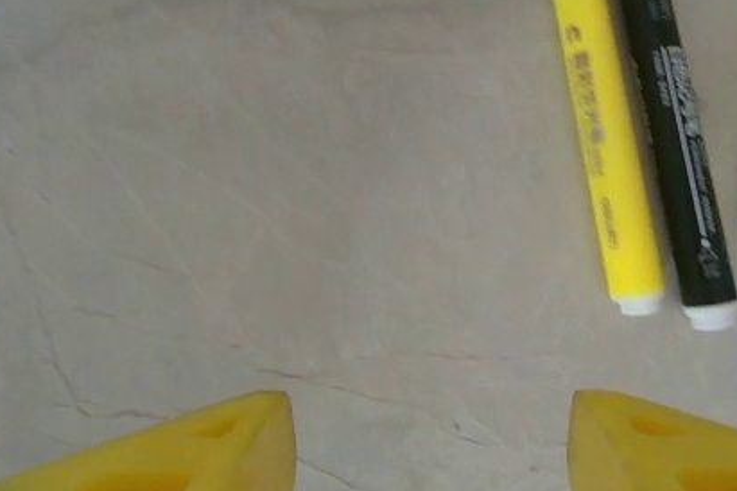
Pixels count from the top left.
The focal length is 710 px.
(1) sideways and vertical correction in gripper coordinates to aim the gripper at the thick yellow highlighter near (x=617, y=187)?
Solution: 5.4 centimeters to the right and 2.1 centimeters down
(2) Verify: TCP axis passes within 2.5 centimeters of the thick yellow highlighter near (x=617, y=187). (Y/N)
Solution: N
